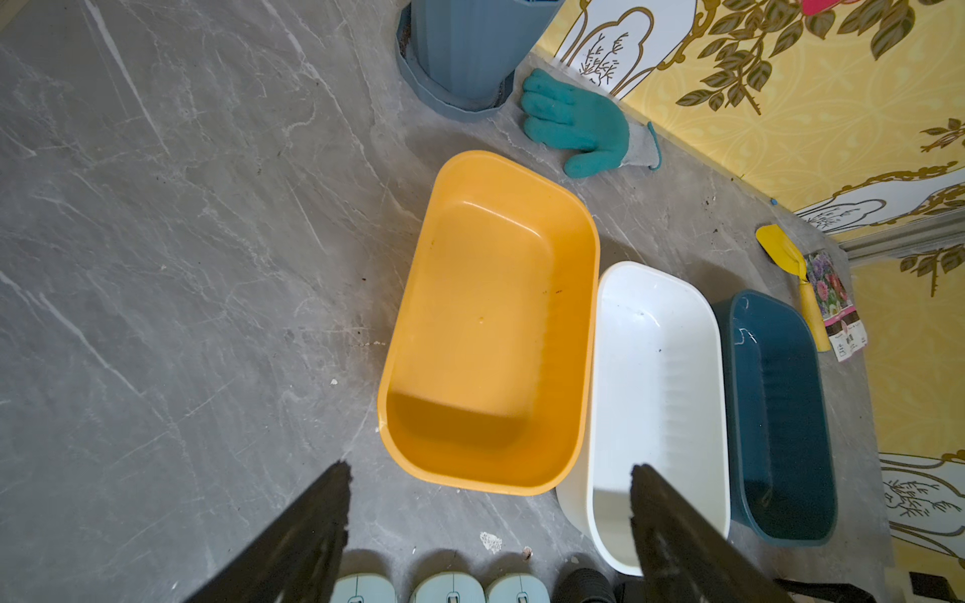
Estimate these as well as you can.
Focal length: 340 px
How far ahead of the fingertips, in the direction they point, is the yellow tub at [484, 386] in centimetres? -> 17.8 centimeters
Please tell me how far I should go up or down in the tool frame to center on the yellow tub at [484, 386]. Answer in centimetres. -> down: 12.3 centimeters
